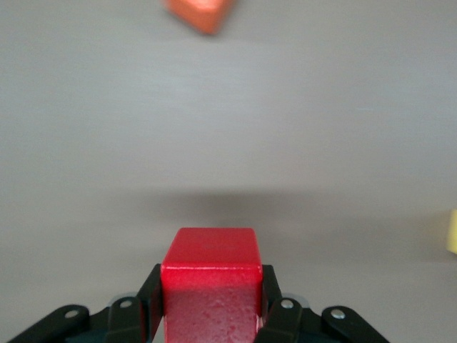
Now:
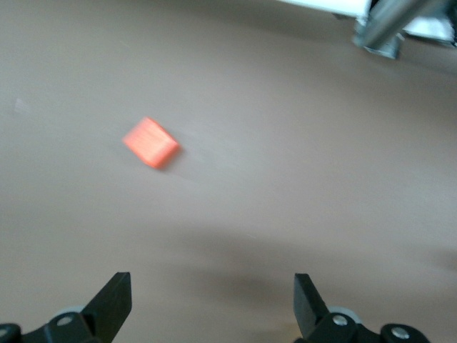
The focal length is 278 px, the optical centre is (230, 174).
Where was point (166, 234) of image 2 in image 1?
[242, 136]
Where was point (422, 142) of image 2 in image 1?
out of view
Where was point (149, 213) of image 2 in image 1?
[210, 109]
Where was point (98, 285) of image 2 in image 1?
[163, 231]
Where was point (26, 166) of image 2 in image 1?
out of view
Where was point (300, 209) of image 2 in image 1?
[431, 54]
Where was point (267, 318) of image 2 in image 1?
[404, 219]
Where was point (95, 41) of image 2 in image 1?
out of view
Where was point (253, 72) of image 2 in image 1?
out of view
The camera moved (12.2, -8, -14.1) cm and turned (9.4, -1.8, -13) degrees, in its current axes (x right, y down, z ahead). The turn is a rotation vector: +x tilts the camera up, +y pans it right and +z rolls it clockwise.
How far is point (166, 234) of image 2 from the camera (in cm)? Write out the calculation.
Match in image 1: (242, 136)
Lens distortion: small
With the camera's turn undone = (242, 136) rotated by (-9.4, 1.8, 13) degrees = (254, 186)
Parallax in x = 254 − 166 = 88 px
Pixels from centre = 254 − 230 = 24 px
Depth = (focal length × move right − pixels from centre × move ahead) ÷ parallax = (278 × 12.2 − 24 × (-14.1)) ÷ 88 = (3391.6 − (-338.4)) ÷ 88 = 3730 ÷ 88 = 42.4 cm
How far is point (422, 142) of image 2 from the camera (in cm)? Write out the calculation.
Match in image 1: out of view, so can't triangulate
Depth ≈ 43.2 cm
